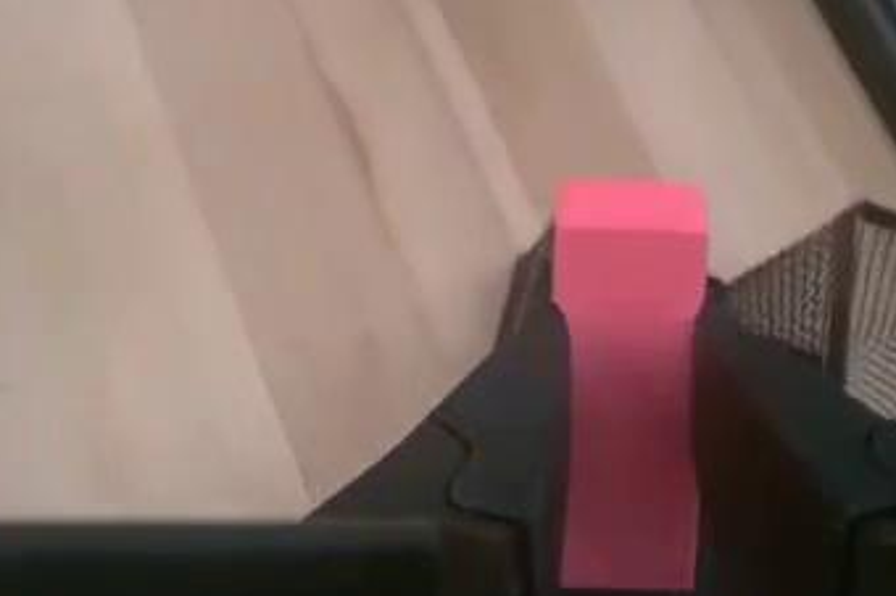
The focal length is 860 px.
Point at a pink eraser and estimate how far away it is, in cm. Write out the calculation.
Pixel: (628, 246)
Edges: (631, 183), (631, 589)
Apparent span = 589 - 183 = 406 px
True span ~ 5.0 cm
Depth = focal length * true span / apparent span = 860 * 5.0 / 406 = 10.6 cm
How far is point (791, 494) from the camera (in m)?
0.067
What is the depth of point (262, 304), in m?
0.234
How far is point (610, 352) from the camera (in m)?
0.100
